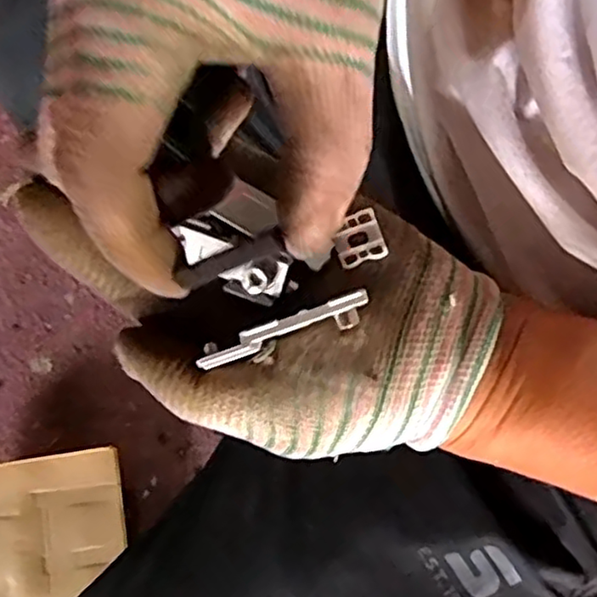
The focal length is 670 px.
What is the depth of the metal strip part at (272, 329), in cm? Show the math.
Edge pixels: (195, 366), (368, 302)
True span ≈ 6.4 cm
Span in pixels = √((368 − 195)² + (366 − 302)²) = 184 px
Depth = focal length × true span ÷ span in pixels = 670 × 6.4 ÷ 184 = 23.3 cm
